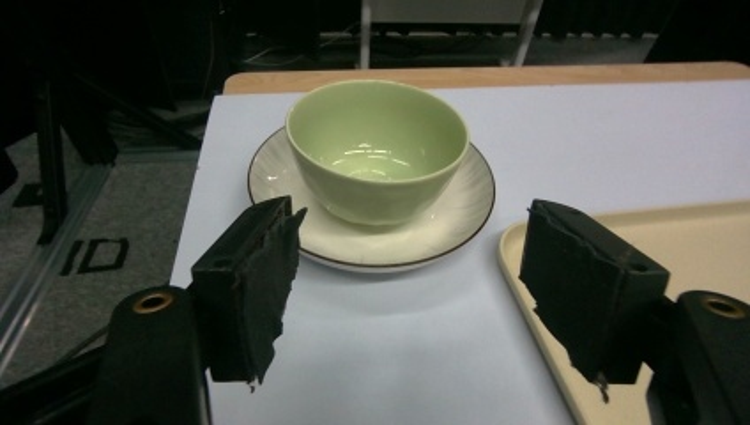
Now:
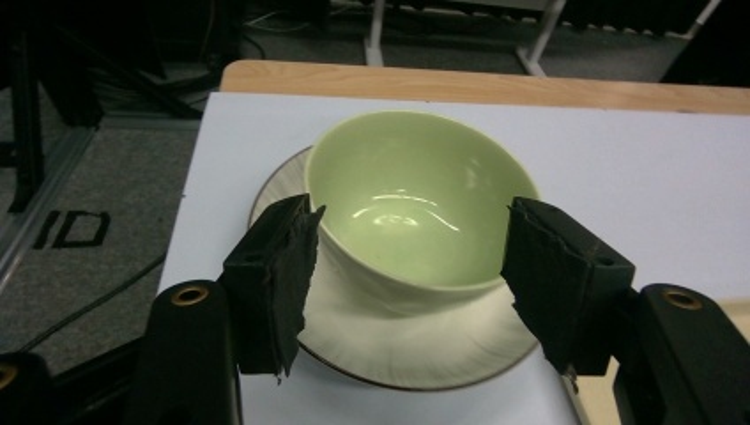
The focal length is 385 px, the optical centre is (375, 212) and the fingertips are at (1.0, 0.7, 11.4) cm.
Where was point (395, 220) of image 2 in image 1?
[366, 171]
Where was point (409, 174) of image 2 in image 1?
[375, 133]
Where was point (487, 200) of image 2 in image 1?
[444, 151]
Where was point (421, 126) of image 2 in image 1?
[382, 94]
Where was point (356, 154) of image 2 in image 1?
[327, 116]
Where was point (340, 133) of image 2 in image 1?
[310, 101]
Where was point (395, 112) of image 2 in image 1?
[358, 83]
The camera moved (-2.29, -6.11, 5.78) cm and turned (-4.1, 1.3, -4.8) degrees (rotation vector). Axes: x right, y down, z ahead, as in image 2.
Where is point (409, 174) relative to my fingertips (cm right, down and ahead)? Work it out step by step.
Same point in image 1: (375, 133)
Lens distortion: small
With the camera's turn undone = (375, 133) rotated by (4.1, -1.3, 4.8) degrees = (374, 104)
Parallax in y = 104 - 174 = -70 px
Pixels from centre = 104 - 212 = -108 px
Depth = (focal length * move down - pixels from centre * move ahead) / parallax = (385 * (-6.11) - (-108) * 5.78) / (-70) = (-2352.35 - (-624.24)) / (-70) = -1728.11 / (-70) = 24.7 cm
Right of the camera = (x - centre x) * depth / focal length = (409 - 375) * 24.7 / 385 = 2.2 cm
Down from the camera = (y - centre y) * depth / focal length = (174 - 212) * 24.7 / 385 = -2.4 cm
From the fingertips = (right, down, depth) - fingertips = (2.2, -2.4, 24.7) - (1.0, 0.7, 11.4) = (1.2, -3.1, 13.3) cm
Would closing now pinch that exact spot? no
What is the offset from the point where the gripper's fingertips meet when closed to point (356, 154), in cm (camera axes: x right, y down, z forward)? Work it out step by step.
Same point in image 1: (327, 116)
Lens distortion: small
With the camera's turn undone = (327, 116) rotated by (4.1, -1.3, 4.8) degrees = (327, 82)
Parallax in y = 82 - 154 = -72 px
Pixels from centre = 82 - 212 = -130 px
Depth = (focal length * move down - pixels from centre * move ahead) / parallax = (385 * (-6.11) - (-130) * 5.78) / (-72) = (-2352.35 - (-751.4)) / (-72) = -1600.95 / (-72) = 22.2 cm
Right of the camera = (x - centre x) * depth / focal length = (356 - 375) * 22.2 / 385 = -1.1 cm
Down from the camera = (y - centre y) * depth / focal length = (154 - 212) * 22.2 / 385 = -3.3 cm
From the fingertips = (right, down, depth) - fingertips = (-1.1, -3.3, 22.2) - (1.0, 0.7, 11.4) = (-2.1, -4.0, 10.8) cm
Would closing now pinch that exact spot? no
